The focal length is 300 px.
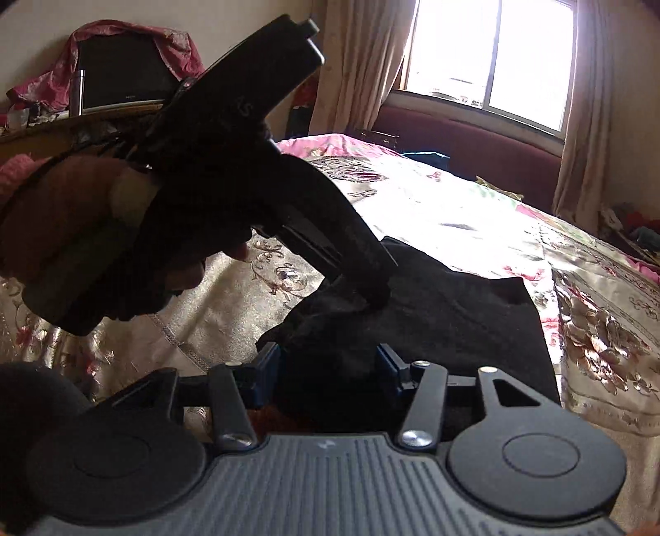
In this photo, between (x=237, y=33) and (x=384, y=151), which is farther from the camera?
(x=237, y=33)

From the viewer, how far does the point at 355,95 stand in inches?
77.71

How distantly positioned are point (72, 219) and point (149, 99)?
1.53 m

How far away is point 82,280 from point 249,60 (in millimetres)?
118

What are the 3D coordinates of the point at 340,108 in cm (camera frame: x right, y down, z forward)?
(11.6, -125.5, 203.5)

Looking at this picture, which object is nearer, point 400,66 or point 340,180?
point 340,180

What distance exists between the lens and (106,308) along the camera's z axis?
0.387ft

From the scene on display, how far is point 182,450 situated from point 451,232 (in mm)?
543

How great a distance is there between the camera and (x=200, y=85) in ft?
0.33

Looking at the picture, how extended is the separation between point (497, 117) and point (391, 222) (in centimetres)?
193.6

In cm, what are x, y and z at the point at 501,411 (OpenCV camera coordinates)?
(4.3, 3.2, 6.0)

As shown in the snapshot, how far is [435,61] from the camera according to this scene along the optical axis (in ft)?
6.20

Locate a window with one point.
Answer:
(495, 54)

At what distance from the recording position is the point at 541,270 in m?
0.42

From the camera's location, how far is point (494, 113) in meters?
1.70

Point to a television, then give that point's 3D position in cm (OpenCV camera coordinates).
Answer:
(120, 78), at (-95.3, -92.7, 96.8)

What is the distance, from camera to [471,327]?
0.22 meters

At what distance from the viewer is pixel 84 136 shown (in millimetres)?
763

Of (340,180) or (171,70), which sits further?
(171,70)
